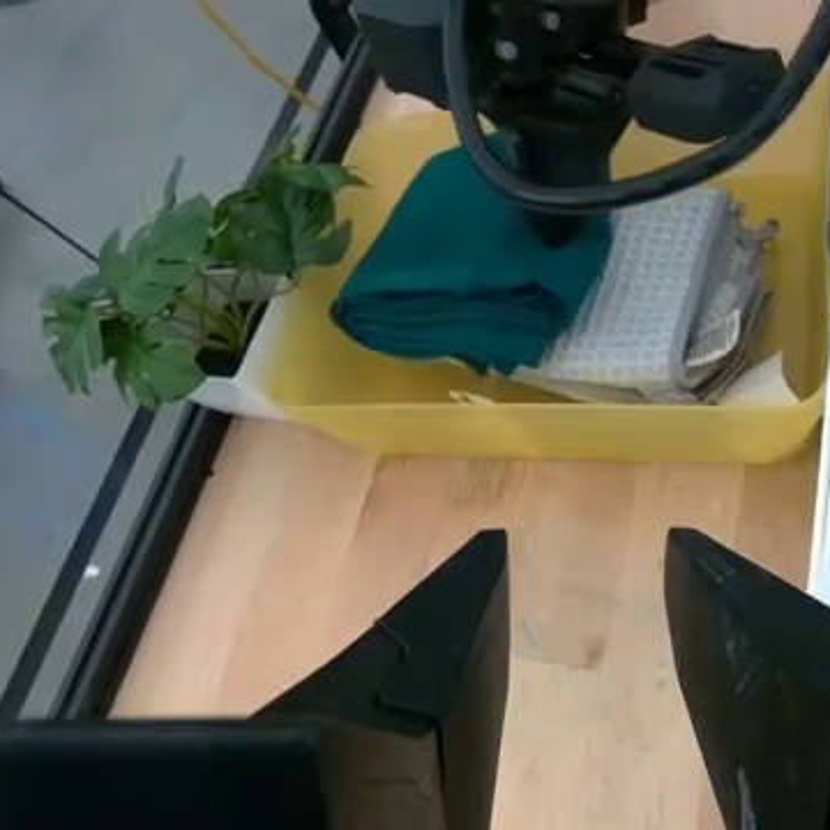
If this photo were mirrored left to right, would the grey cloth at column 655, row 291 end up on the right half?
no
If the image were mistakenly rotated a full 360 degrees, which side of centre would the grey cloth at column 655, row 291 land on, right or left?
right
